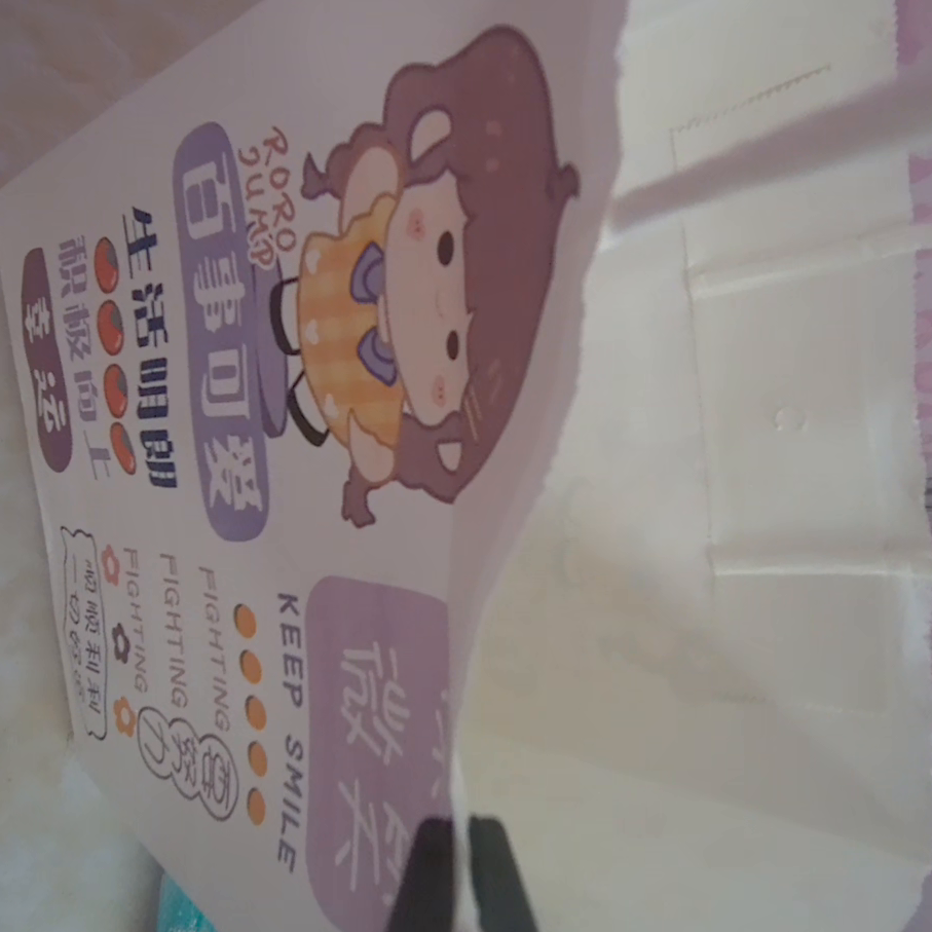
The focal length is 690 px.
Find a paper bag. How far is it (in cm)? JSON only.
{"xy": [409, 436], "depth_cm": 10.0}
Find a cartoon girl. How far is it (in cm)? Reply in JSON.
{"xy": [409, 307], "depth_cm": 9.7}
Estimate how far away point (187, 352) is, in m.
0.152
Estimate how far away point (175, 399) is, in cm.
15.8
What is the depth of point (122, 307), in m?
0.174
